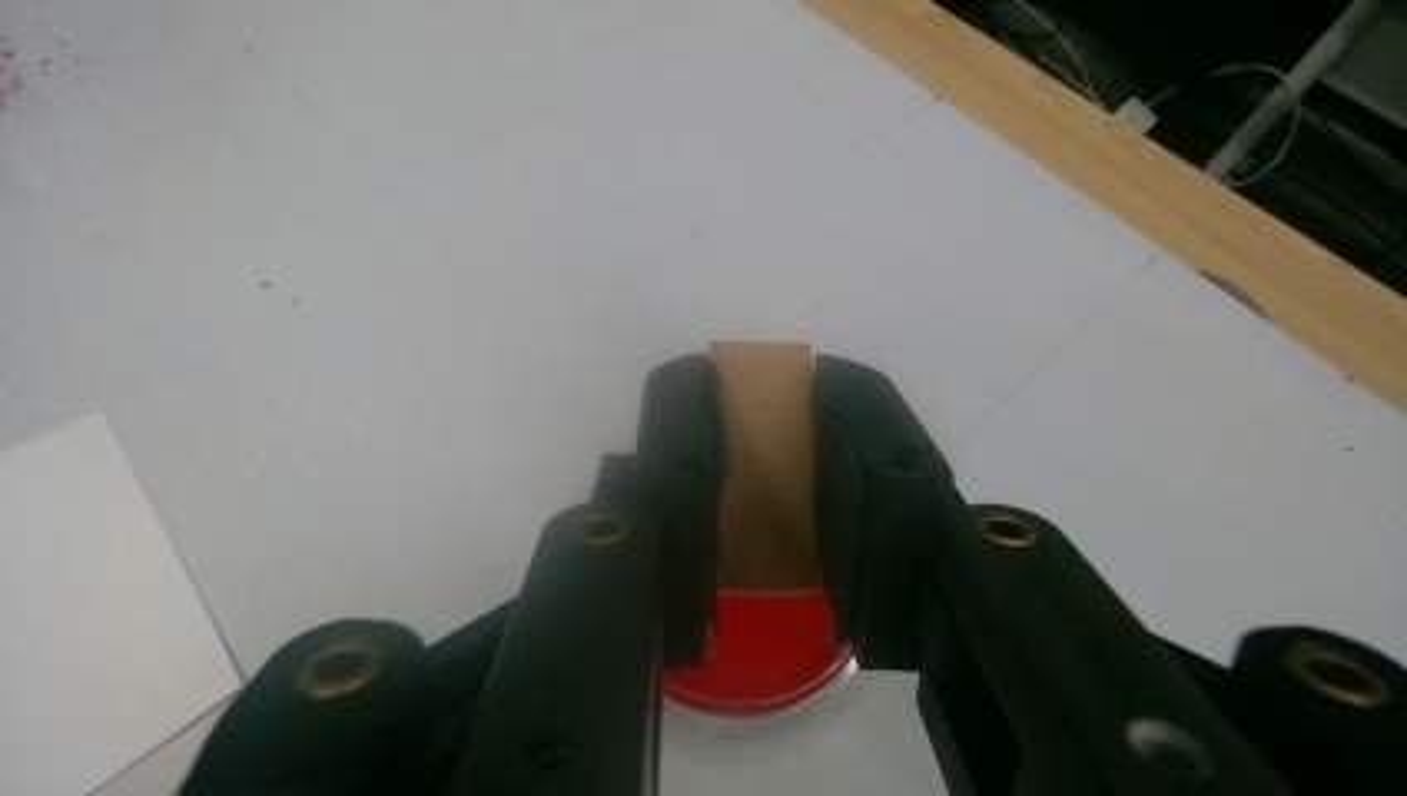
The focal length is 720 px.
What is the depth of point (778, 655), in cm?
18.0
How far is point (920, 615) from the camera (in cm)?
7.8
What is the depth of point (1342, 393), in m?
0.27
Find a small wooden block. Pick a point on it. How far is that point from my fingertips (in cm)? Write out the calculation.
Where the fingertips would meet: pixel (759, 439), depth ≈ 11.2 cm
Small wooden block: pixel (768, 562), depth ≈ 9.6 cm
Forward = object depth - fingertip depth = 9.6 - 11.2 = -1.6 cm
Right of the fingertips ≈ 0.0 cm
Down from the fingertips ≈ 1.5 cm
Straight-line distance = √(forward² + right² + down²) = √((-1.6)² + 0.0² + 1.5²) = 2.2 cm
